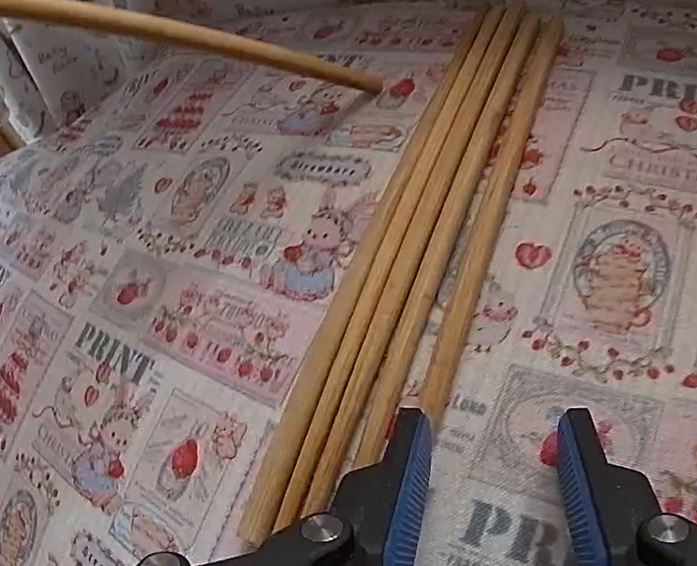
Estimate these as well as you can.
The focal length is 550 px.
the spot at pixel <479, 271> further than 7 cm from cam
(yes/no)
yes
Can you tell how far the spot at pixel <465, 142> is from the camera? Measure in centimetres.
Looks like 18.5 cm.
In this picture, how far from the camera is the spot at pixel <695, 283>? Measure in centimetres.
Close to 12.9 cm.
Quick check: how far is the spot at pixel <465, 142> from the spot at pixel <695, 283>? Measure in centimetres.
I'd say 9.3 cm.
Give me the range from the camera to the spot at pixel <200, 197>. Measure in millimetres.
It's roughly 232 mm from the lens.
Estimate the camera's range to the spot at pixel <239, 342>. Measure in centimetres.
Estimated at 18.0 cm.
